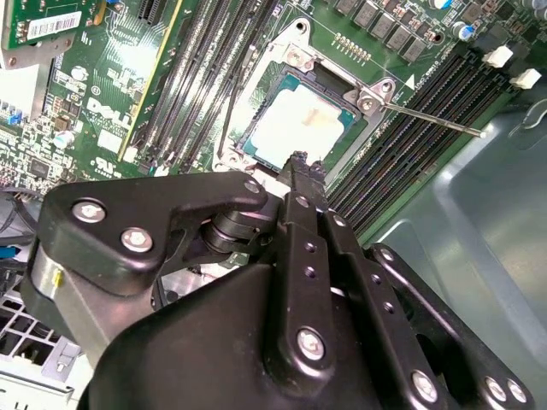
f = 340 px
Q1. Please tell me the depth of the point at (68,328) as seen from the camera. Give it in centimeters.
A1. Around 7.1 cm.

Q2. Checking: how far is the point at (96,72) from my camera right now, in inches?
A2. I'd estimate 7.3 in.

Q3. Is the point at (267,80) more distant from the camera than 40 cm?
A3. No.

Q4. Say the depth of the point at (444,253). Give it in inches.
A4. 7.2 in.

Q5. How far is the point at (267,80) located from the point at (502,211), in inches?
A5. My estimate is 5.4 in.

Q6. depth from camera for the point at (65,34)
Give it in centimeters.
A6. 14.7 cm, roughly.

